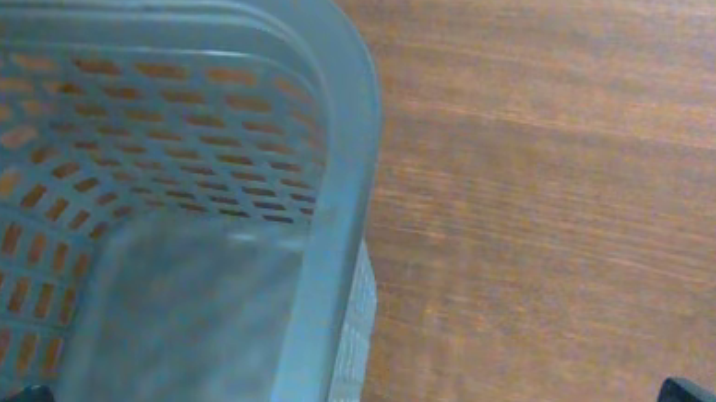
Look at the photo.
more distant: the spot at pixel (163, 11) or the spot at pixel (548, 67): The spot at pixel (548, 67)
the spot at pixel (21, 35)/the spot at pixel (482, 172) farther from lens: The spot at pixel (482, 172)
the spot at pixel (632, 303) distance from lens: 42 cm
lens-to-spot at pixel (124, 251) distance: 50 cm
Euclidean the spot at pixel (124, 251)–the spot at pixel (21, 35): 27 cm
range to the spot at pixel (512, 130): 49 cm
